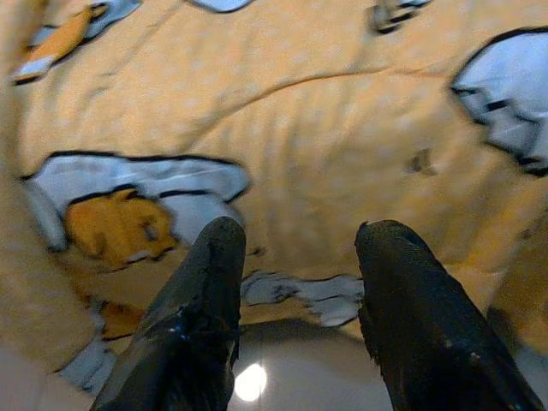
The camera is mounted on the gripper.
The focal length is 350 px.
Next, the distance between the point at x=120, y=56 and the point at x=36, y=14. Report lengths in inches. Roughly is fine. Looks like 6 in.
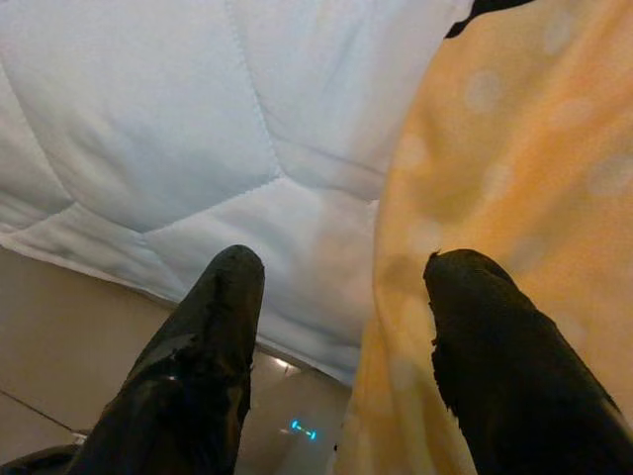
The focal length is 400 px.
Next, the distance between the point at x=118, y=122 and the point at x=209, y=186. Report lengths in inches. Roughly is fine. Looks like 2 in.
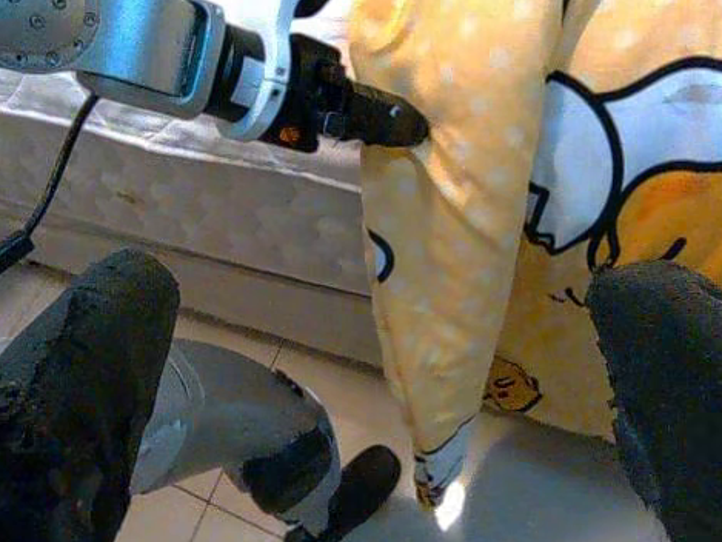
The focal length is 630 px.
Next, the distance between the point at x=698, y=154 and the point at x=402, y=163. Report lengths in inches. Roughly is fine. Looks like 6 in.
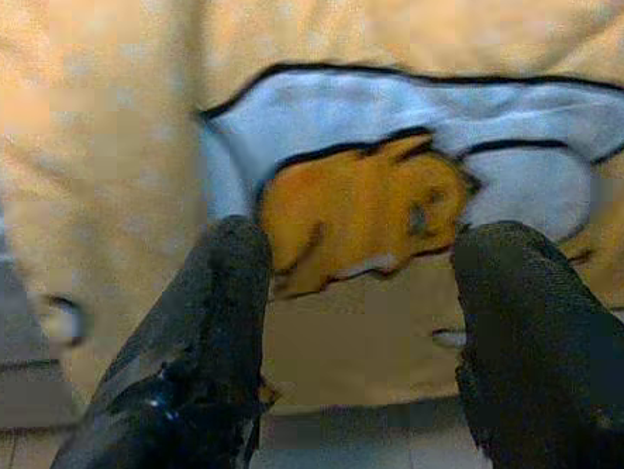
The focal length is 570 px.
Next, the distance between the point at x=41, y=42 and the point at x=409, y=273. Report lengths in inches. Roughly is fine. Looks like 10 in.
